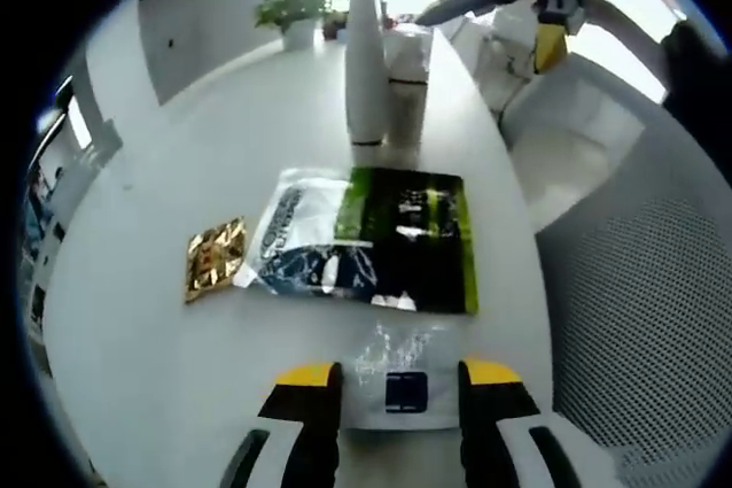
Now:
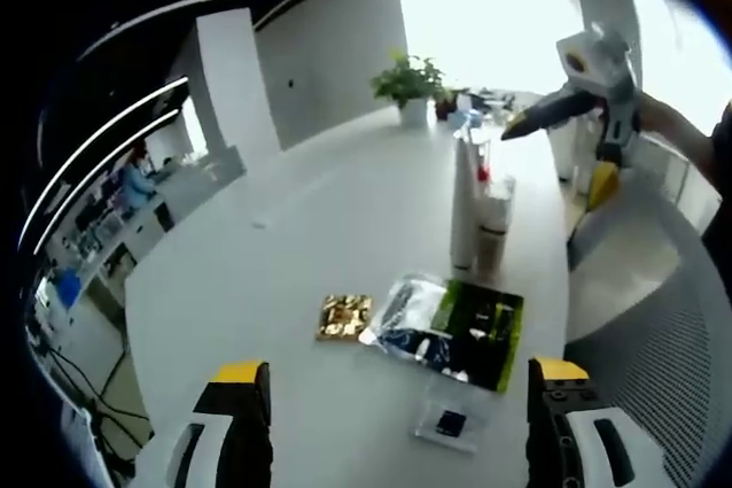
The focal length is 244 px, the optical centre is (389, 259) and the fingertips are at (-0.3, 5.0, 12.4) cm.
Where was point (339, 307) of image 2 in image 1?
[205, 245]
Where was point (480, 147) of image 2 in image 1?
out of view
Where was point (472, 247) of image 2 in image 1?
[380, 111]
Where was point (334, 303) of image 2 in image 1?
[199, 243]
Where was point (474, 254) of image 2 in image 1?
[384, 121]
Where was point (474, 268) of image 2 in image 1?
[386, 147]
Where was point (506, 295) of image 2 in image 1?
[438, 176]
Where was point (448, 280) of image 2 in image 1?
[350, 169]
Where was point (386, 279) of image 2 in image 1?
[263, 190]
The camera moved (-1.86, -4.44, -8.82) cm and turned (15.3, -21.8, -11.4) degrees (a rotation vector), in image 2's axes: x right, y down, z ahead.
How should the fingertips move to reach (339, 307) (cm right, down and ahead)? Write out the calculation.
Match in image 1: (205, 245)
Lens distortion: too large to triangulate
Depth by eye ≈ 29.4 cm
Right of the camera ≈ -6.2 cm
Down from the camera ≈ 5.8 cm
Offset = (right, down, depth) - fingertips = (-6.2, 5.8, 29.4) - (-0.3, 5.0, 12.4) = (-5.9, 0.8, 17.0) cm
Between the fingers? no
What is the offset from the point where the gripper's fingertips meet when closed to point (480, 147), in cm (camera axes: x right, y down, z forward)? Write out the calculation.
Match in image 1: out of view, so can't triangulate
Depth by eye ≈ 22.0 cm
Right of the camera ≈ 9.3 cm
Down from the camera ≈ -11.6 cm
Offset = (right, down, depth) - fingertips = (9.3, -11.6, 22.0) - (-0.3, 5.0, 12.4) = (9.6, -16.6, 9.6) cm
Between the fingers? no
